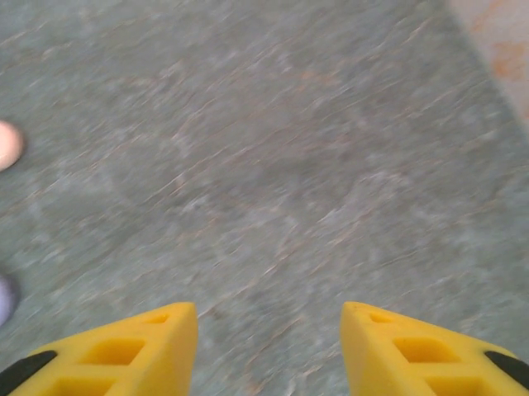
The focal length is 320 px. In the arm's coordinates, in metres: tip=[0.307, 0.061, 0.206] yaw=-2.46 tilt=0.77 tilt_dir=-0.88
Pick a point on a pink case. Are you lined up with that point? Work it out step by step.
Pink case: pixel (7, 144)
Spot straight below the gripper: (270, 307)
Gap right in the image ≈ -0.246 m
Gap up in the image ≈ 0.143 m
Image right, in the arm's axes = (cos(yaw), sin(yaw)) = (cos(-2.46), sin(-2.46)) = (-0.777, -0.630)
Image up, in the arm's axes = (-sin(yaw), cos(yaw)) = (0.630, -0.777)
Move = gap right × image right + gap up × image up = -0.246 × (-0.777, -0.630) + 0.143 × (0.630, -0.777) = (0.281, 0.044) m
Target = tip + move = (0.307, 0.061) + (0.281, 0.044) = (0.588, 0.105) m
Length of the move = √(0.281² + 0.044²) = 0.284 m
Lined up (within 0.02 m)? 0.284 ≥ 0.02, so no
